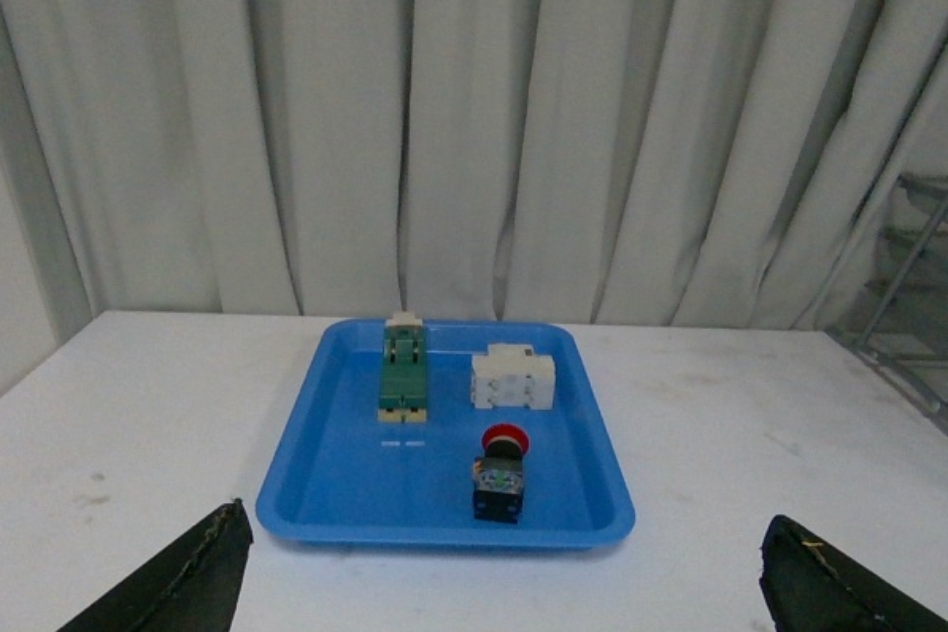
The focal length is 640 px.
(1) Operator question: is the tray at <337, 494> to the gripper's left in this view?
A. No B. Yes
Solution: B
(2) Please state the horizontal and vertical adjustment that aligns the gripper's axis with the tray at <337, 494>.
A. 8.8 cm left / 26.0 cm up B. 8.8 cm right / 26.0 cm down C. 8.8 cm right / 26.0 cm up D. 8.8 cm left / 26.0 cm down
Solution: D
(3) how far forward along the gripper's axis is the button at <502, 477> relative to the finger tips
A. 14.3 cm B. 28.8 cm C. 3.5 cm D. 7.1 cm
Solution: B
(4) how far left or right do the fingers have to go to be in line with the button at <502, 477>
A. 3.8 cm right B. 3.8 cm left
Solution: A
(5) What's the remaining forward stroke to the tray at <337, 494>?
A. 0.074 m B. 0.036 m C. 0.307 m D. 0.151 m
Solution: C
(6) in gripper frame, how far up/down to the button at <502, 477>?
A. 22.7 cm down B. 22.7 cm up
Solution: A
